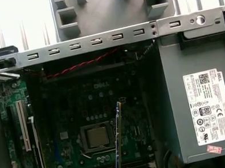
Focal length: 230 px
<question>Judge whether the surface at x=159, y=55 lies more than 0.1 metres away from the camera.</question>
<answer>Yes</answer>
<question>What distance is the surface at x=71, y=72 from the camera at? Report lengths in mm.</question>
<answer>240 millimetres</answer>
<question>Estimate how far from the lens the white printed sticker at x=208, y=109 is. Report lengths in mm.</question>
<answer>244 millimetres</answer>
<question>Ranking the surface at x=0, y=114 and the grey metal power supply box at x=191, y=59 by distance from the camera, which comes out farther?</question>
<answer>The surface at x=0, y=114</answer>
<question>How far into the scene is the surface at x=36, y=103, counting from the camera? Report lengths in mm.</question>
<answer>329 millimetres</answer>
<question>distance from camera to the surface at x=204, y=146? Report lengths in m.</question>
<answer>0.241 metres</answer>
